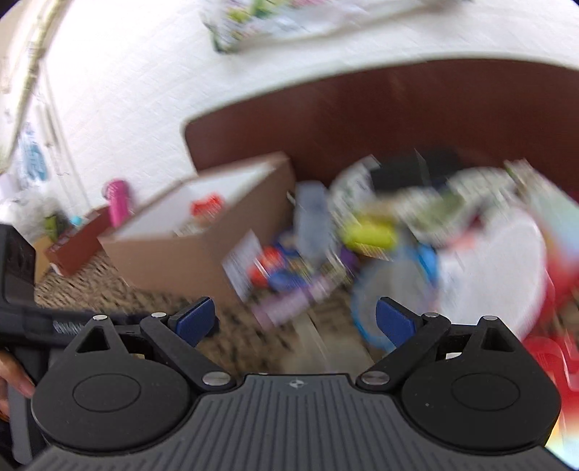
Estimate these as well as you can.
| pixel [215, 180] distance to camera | 57.0 centimeters |
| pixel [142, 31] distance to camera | 42.5 centimeters |
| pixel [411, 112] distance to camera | 36.8 centimeters |
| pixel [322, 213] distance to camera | 36.7 centimeters |
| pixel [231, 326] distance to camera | 32.0 centimeters |
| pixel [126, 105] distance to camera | 55.4 centimeters |
